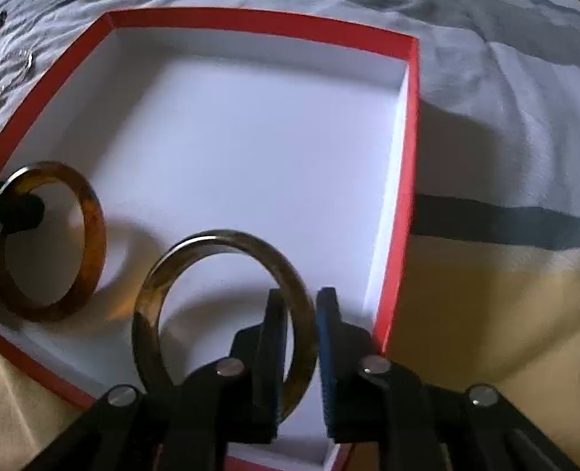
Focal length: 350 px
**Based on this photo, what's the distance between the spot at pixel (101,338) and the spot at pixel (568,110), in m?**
0.329

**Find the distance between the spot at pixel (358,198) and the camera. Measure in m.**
0.159

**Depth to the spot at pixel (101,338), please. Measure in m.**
0.128

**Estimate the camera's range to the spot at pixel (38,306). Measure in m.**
0.128

